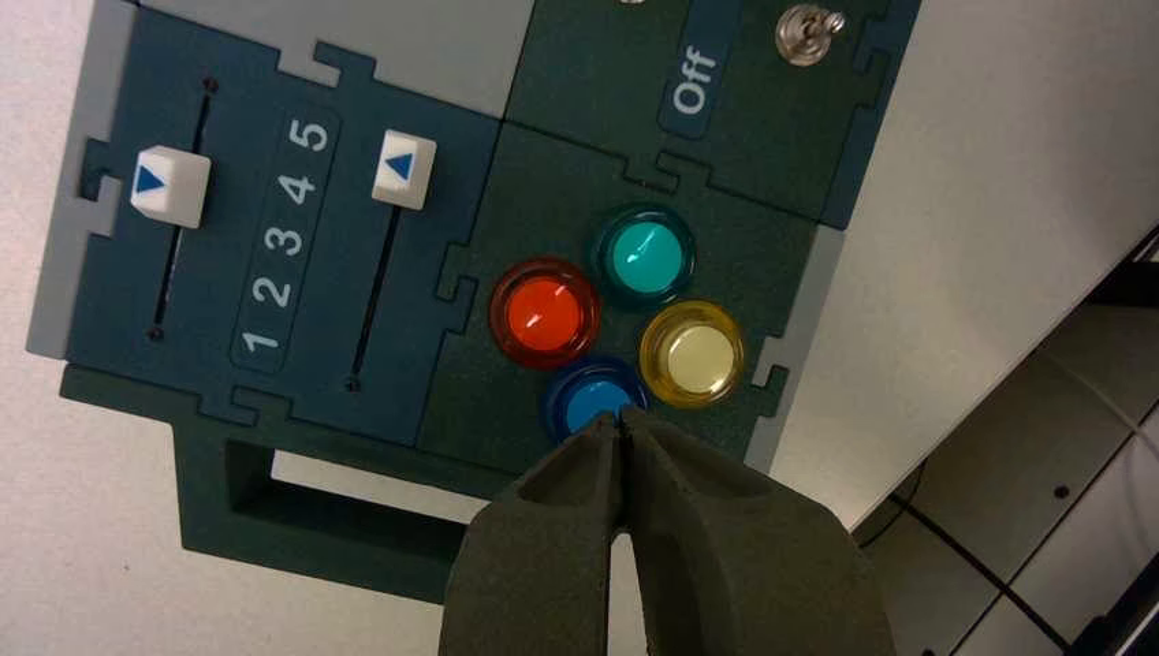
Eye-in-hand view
**Question:** What's the 3D distance the red button seen at x=544, y=301 to the teal button seen at x=645, y=249?
[A] 32 mm
[B] 17 mm
[C] 5 mm
[D] 9 mm
**Answer:** A

**Question:** Would the teal button seen at x=645, y=249 go between two walls 10 mm apart?
[A] No
[B] Yes
**Answer:** A

**Question:** please estimate depth for the red button seen at x=544, y=301
[A] 168 mm
[B] 365 mm
**Answer:** A

**Question:** Ignore everything else; how wide is the red button seen at x=544, y=301?
[A] 32 mm
[B] 67 mm
**Answer:** A

